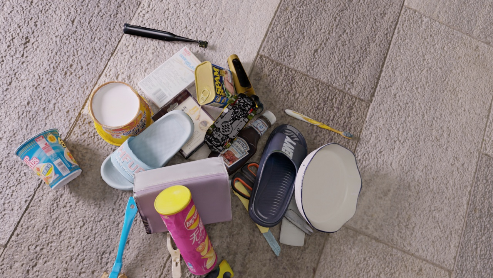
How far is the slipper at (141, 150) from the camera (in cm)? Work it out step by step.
Opposite edges: (105, 182), (191, 118)
Real span parallel to the image plane ~ 23.7 cm
Apparent span = sqrt((191 - 105)**2 + (182 - 118)**2) = 107 px
Focal length ~ 350 px
Depth = focal length * real span / apparent span = 350 * 23.7 / 107 = 77.5 cm
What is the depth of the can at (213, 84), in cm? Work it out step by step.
Opposite edges: (210, 62), (210, 105)
Real span parallel to the image plane ~ 10.5 cm
Apparent span = 105 - 62 = 43 px
Depth = focal length * real span / apparent span = 350 * 10.5 / 43 = 85.5 cm
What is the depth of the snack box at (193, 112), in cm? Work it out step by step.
Opposite edges: (168, 101), (203, 144)
Real span parallel to the image plane ~ 13.3 cm
Apparent span = sqrt((203 - 168)**2 + (144 - 101)**2) = 55 px
Depth = focal length * real span / apparent span = 350 * 13.3 / 55 = 84.6 cm
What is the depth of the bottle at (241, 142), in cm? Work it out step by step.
Opposite edges: (208, 157), (270, 111)
Real span parallel to the image plane ~ 18.9 cm
Apparent span = sqrt((270 - 208)**2 + (157 - 111)**2) = 77 px
Depth = focal length * real span / apparent span = 350 * 18.9 / 77 = 85.9 cm
